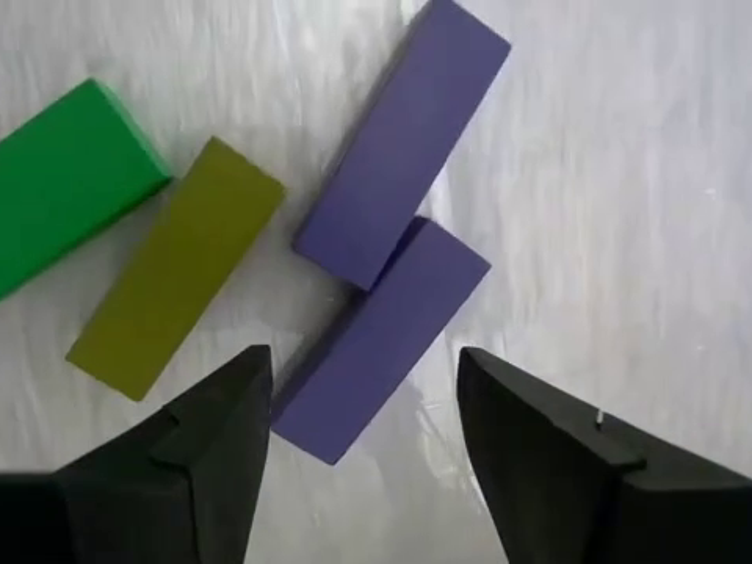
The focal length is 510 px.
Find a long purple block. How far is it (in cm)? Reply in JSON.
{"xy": [361, 361], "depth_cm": 14.5}
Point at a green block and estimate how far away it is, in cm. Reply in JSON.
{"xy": [68, 173], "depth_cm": 12.4}
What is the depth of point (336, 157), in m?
0.148
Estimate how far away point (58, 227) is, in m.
0.127
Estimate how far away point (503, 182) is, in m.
0.155
